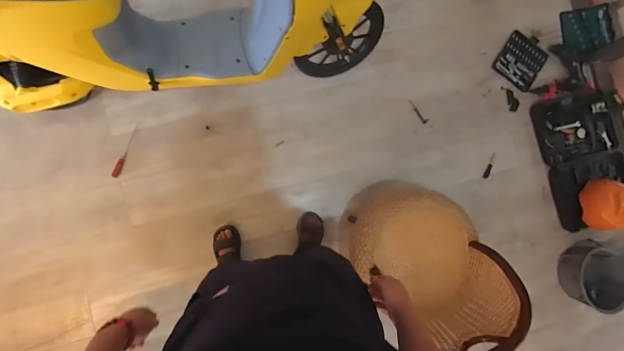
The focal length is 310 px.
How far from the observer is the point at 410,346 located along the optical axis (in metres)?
0.540

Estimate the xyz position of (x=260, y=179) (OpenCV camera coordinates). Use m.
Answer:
(-0.240, 0.017, 1.424)

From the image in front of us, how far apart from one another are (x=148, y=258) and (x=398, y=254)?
1.037m

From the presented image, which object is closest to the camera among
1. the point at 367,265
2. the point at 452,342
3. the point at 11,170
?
the point at 452,342

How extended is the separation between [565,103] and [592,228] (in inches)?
25.18

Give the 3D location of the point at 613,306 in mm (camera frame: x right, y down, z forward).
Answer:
(1503, 650, 1527)

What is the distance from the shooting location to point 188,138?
1.324 metres

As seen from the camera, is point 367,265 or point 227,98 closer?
point 367,265

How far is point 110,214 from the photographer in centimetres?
127.7

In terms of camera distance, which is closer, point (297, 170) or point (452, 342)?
point (452, 342)

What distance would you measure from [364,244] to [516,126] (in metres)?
1.030

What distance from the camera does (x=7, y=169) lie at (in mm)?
1220

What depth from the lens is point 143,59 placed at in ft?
3.290

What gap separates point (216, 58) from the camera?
1109mm

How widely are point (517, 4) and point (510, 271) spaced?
1279mm

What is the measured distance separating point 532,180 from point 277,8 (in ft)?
4.847

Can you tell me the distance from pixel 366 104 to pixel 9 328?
1700mm

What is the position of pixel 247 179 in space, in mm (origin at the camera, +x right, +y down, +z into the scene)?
(-297, 19, 1404)

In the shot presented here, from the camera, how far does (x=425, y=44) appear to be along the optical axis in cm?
148.8

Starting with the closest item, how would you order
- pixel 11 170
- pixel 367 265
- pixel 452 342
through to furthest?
pixel 452 342 < pixel 367 265 < pixel 11 170

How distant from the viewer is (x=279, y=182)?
145.5 cm

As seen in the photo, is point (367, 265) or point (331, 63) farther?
point (331, 63)

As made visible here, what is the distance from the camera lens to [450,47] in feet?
4.857
